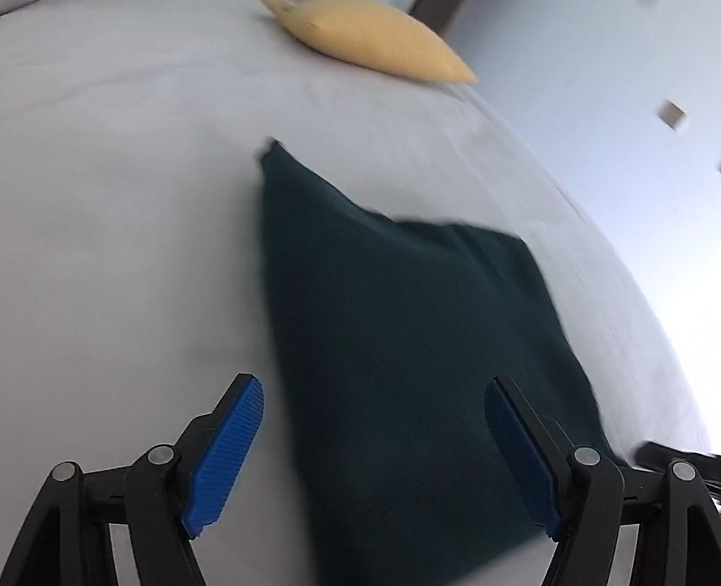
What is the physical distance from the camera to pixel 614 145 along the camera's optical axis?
121.9cm

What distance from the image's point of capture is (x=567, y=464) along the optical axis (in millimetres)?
70

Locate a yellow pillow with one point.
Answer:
(372,41)

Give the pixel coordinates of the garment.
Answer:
[407, 376]

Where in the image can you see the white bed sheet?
(72, 232)

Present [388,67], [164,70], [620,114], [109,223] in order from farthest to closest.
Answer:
[620,114] > [388,67] > [164,70] > [109,223]

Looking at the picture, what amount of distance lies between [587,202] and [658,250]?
39.0 cm

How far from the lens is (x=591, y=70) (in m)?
1.244

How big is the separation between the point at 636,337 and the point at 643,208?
110.1cm

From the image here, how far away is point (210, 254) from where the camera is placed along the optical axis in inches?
10.34

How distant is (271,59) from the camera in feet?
1.872

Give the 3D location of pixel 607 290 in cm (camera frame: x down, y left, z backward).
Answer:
(-0.1, -37.3, -47.4)

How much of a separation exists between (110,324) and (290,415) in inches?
5.09

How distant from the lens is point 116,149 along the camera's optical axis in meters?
0.295

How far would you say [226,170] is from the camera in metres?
0.335

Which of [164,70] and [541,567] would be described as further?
[164,70]

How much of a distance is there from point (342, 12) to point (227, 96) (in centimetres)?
33.3

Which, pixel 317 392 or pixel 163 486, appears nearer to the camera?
pixel 163 486

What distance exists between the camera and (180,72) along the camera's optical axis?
17.18 inches

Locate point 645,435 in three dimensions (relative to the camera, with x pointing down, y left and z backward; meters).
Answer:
(0.170, -0.331, -0.317)
